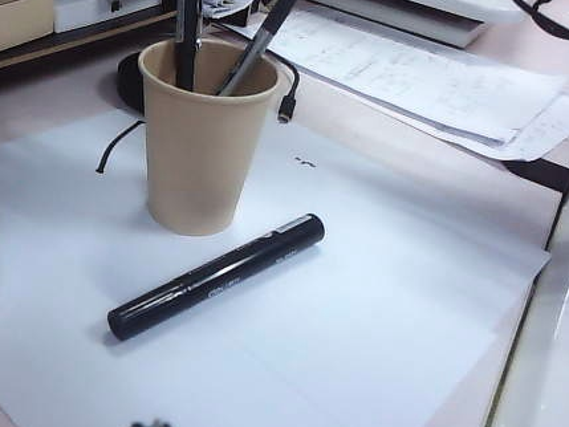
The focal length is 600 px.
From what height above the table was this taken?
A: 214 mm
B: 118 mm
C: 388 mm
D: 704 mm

A

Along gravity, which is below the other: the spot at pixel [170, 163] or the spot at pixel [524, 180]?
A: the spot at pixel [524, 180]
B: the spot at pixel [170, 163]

A

